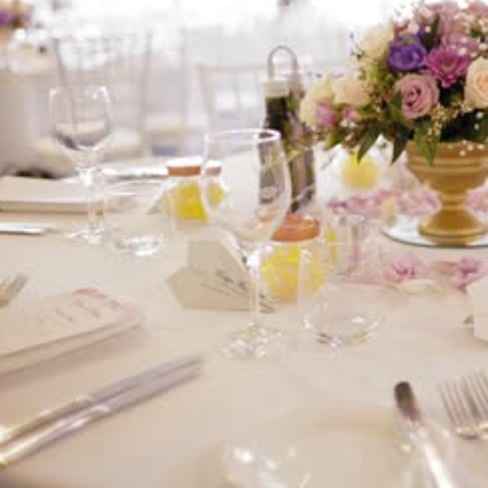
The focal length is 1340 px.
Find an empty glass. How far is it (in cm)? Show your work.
Position in the image: (248, 215)
Endpoints: (241, 129), (256, 356)
Size in pixels = √((256 − 241)² + (356 − 129)²) = 227 px
Physical size ≈ 20.1 cm
Distance = focal length × physical size / size in pixels = 1340 × 20.1 / 227 = 118.7 cm
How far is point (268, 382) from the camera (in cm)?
113.4
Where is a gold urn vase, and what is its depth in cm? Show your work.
Position in the image: (454, 189)
Endpoints: (448, 246), (458, 143)
Size in pixels = √((458 − 448)² + (246 − 143)²) = 103 px
Physical size ≈ 11.8 cm
Distance = focal length × physical size / size in pixels = 1340 × 11.8 / 103 = 153.5 cm
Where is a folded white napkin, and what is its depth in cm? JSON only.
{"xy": [29, 195], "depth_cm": 170.3}
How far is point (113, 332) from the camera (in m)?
1.201
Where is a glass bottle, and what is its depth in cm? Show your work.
Position in the image: (292, 139)
Endpoints: (276, 81), (308, 203)
Size in pixels = √((308 − 276)² + (203 − 81)²) = 126 px
Physical size ≈ 15.6 cm
Distance = focal length × physical size / size in pixels = 1340 × 15.6 / 126 = 165.9 cm
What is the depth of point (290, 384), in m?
1.130
